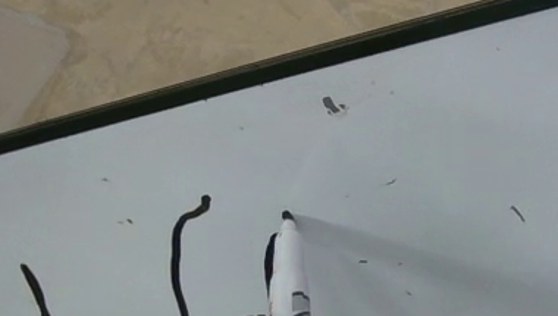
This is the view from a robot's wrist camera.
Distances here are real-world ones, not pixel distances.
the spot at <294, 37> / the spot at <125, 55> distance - 13.4 centimeters
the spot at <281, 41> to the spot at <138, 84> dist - 11.2 centimeters
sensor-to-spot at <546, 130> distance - 17.1 centimeters
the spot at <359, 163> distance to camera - 18.4 centimeters
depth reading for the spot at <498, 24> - 16.4 centimeters
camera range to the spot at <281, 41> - 45.0 centimeters
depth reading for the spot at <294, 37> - 44.7 centimeters
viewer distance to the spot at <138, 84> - 48.0 centimeters
